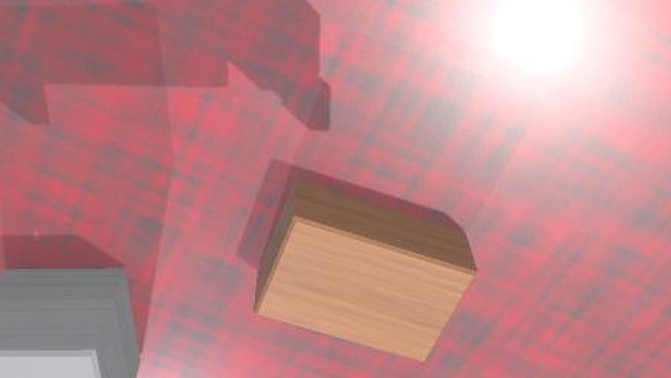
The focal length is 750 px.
The block near column 363, row 272 lies at roughly 19.5 cm from the camera.
Point column 12, row 49 lies at roughly 18.1 cm from the camera.
Point column 246, row 11 lies at roughly 17.8 cm from the camera.
Point column 348, row 280 lies at roughly 19.6 cm from the camera.
